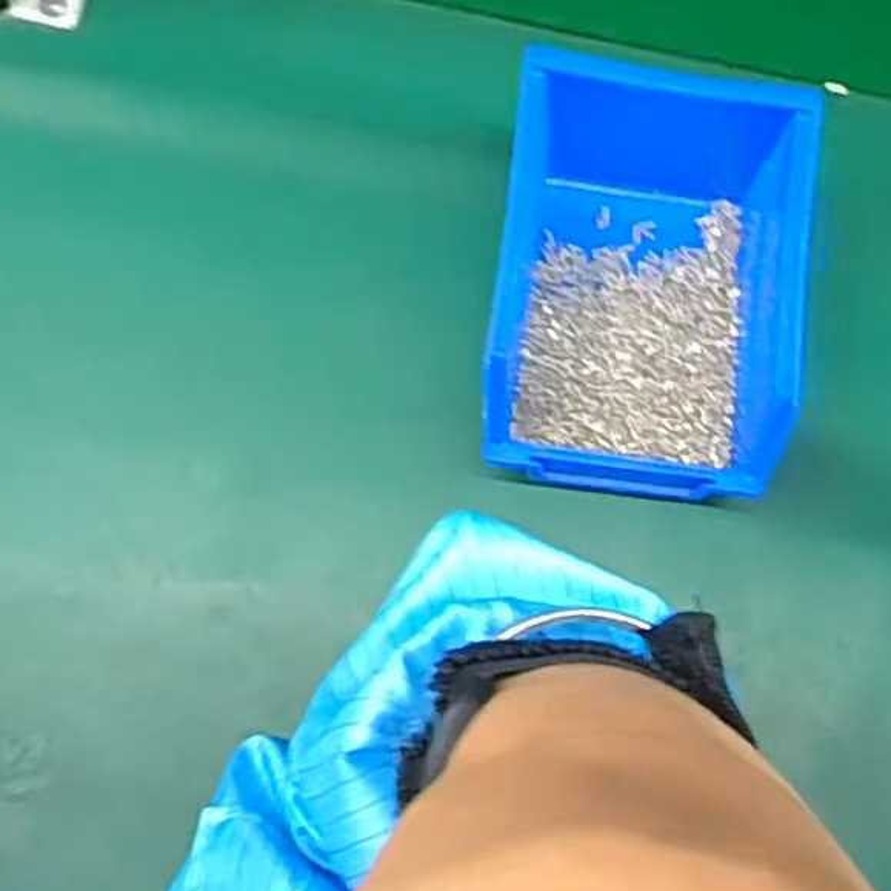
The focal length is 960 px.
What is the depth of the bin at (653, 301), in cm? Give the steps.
Edges: (681, 73), (627, 495)
True size: about 16.4 cm
Size in pixels = sqrt((681 - 627)^2 + (495 - 73)^2) = 425 px
Depth = focal length * true size / size in pixels = 960 * 16.4 / 425 = 37.0 cm
